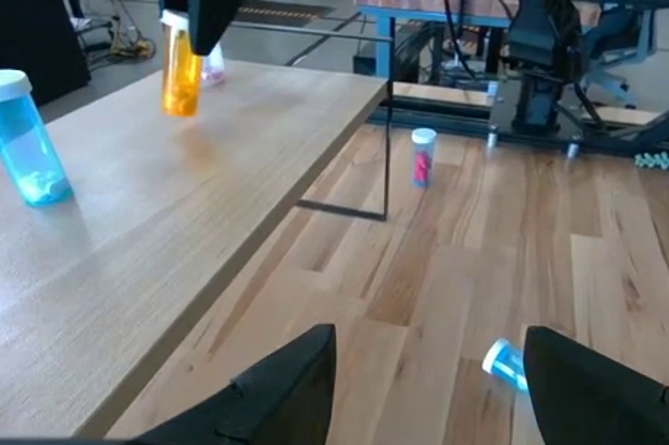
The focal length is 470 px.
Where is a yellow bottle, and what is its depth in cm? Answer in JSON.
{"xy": [180, 60], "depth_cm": 28.9}
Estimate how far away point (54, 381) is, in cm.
16.1
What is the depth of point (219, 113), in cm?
34.4
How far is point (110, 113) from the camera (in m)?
0.340
